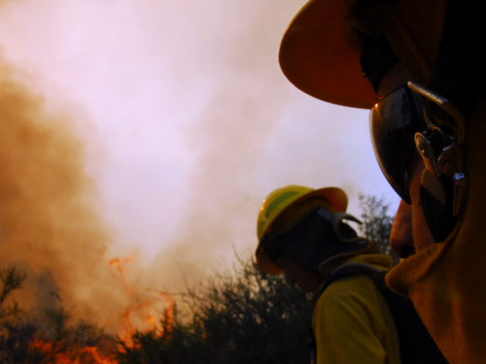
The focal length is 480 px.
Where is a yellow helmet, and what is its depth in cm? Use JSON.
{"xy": [283, 205], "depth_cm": 115.2}
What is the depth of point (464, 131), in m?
0.273
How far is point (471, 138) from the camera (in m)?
0.283
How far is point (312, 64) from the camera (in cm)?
51.9
